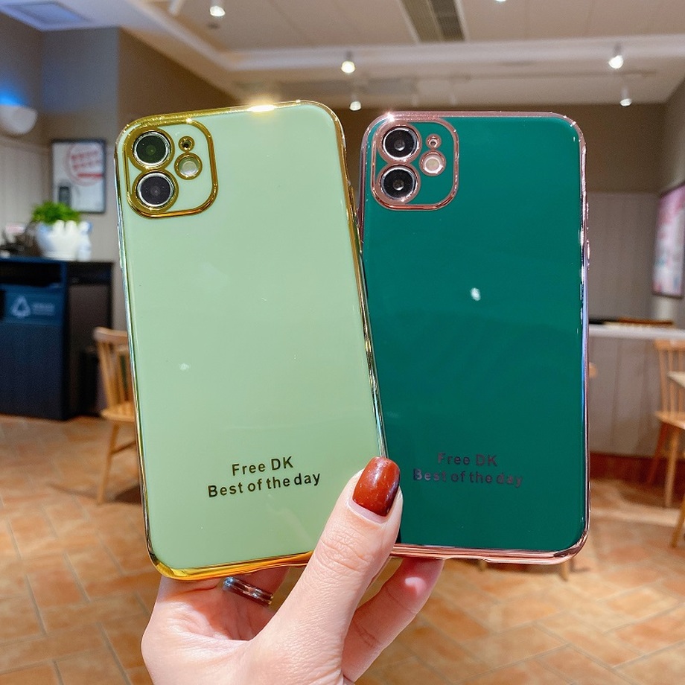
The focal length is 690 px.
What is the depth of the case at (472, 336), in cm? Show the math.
Endpoints: (472, 114), (475, 558)
Actual span ≈ 15.6 cm
Span in pixels = √((475 - 472)² + (558 - 114)²) = 444 px
Depth = focal length · actual span / span in pixels = 690 · 15.6 / 444 = 24.2 cm
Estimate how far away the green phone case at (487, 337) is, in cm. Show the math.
Endpoints: (471, 112), (476, 557)
Actual span ≈ 15.6 cm
Span in pixels = √((476 - 471)² + (557 - 112)²) = 445 px
Depth = focal length · actual span / span in pixels = 690 · 15.6 / 445 = 24.2 cm
